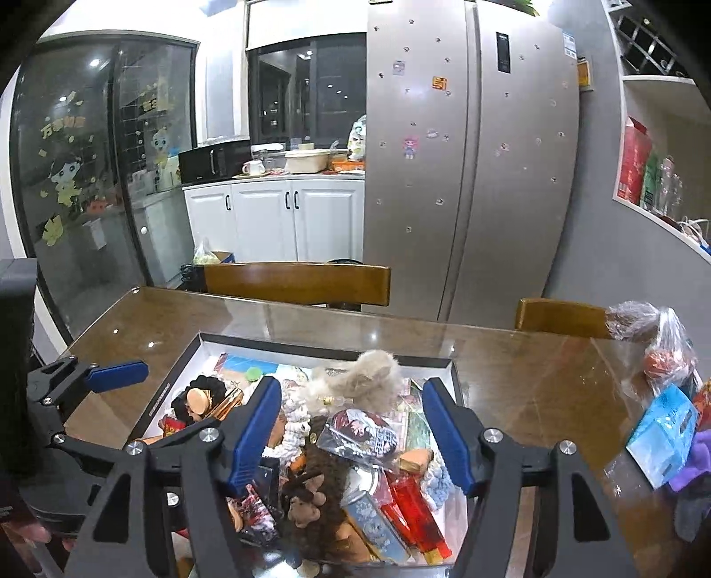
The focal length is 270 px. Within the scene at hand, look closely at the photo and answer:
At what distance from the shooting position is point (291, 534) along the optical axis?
0.123 metres

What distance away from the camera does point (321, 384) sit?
0.239 metres

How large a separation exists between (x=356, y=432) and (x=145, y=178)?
2.435 meters

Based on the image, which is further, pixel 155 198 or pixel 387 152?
pixel 155 198

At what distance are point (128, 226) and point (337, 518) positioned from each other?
1.912m

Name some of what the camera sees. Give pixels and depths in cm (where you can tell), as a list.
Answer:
- plastic bag (658, 351)
- brown plush (310, 508): 13.0 cm

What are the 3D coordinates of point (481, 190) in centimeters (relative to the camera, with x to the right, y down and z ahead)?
(51.6, -45.9, 92.1)

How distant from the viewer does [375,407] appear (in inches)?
9.19

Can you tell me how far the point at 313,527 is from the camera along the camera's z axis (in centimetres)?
12.6

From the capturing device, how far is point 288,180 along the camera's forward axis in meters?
1.452

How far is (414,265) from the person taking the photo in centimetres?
117.5

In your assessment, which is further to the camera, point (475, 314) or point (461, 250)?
point (475, 314)

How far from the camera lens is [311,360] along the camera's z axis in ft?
0.995

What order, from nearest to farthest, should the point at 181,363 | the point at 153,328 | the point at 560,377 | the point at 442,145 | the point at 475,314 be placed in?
1. the point at 181,363
2. the point at 560,377
3. the point at 153,328
4. the point at 442,145
5. the point at 475,314

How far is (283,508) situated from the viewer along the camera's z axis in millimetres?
144

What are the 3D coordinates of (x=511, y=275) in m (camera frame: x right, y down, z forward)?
(0.732, -0.142, 1.084)

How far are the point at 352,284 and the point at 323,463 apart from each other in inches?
14.35

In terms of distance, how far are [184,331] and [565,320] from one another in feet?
2.279
